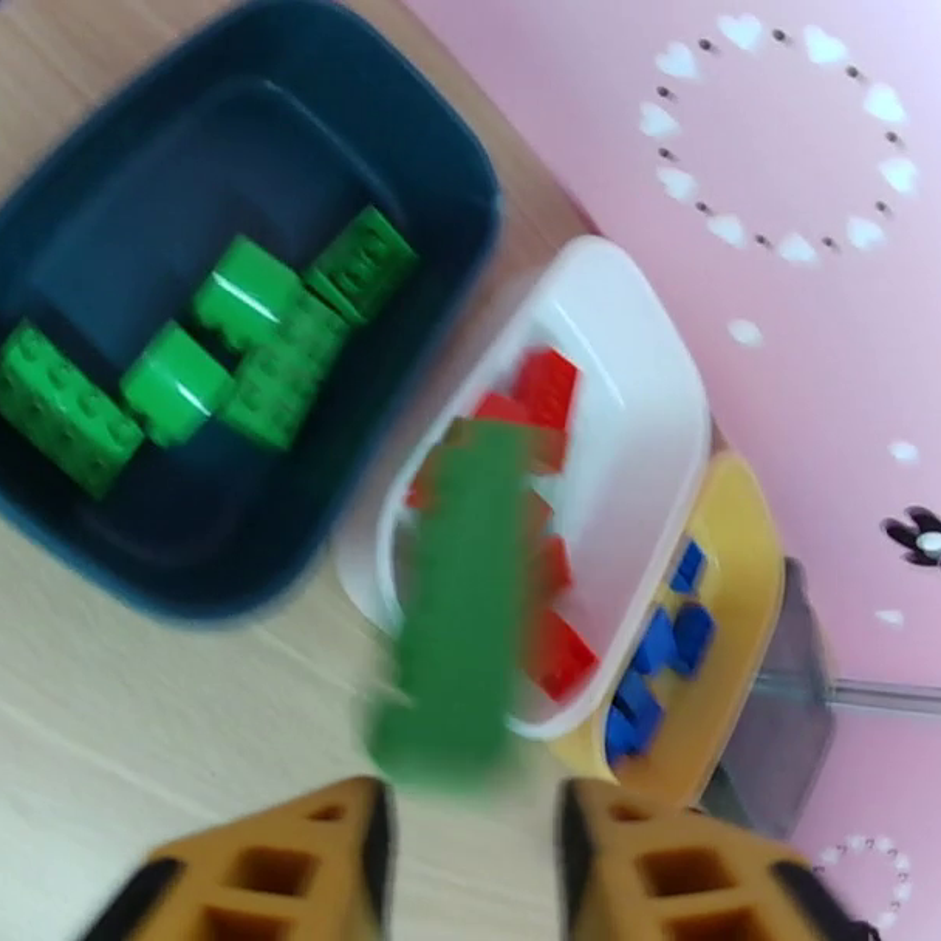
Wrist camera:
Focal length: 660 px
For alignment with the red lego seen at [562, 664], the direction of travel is right.
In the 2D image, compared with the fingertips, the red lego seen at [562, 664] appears higher.
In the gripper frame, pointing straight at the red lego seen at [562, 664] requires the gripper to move down.
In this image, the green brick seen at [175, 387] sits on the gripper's left.
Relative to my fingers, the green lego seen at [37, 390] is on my left.
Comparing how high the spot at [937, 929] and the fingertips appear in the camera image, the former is lower.
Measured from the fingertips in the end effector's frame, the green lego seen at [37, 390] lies 157 mm to the left, 26 mm up and 128 mm forward.
